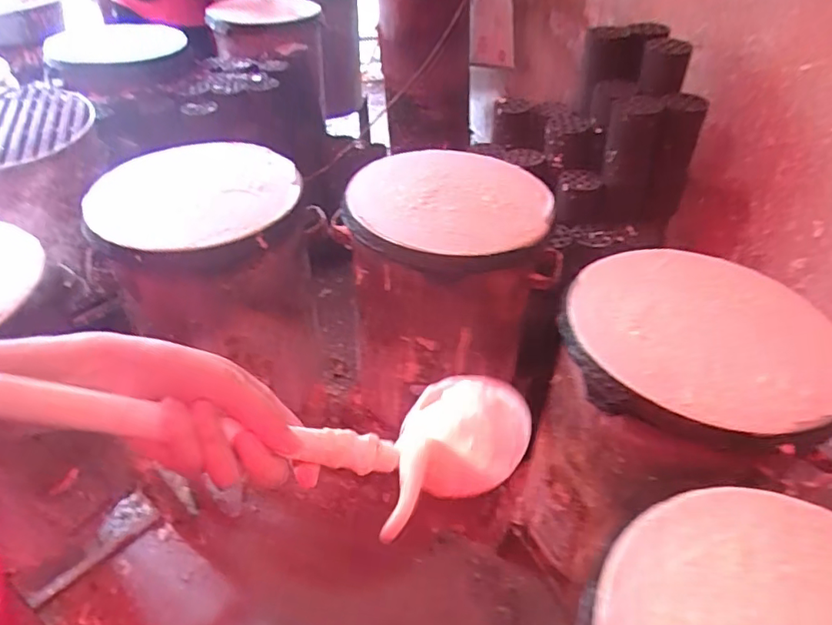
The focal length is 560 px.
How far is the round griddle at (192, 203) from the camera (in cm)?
101.7
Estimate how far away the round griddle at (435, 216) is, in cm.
104.2
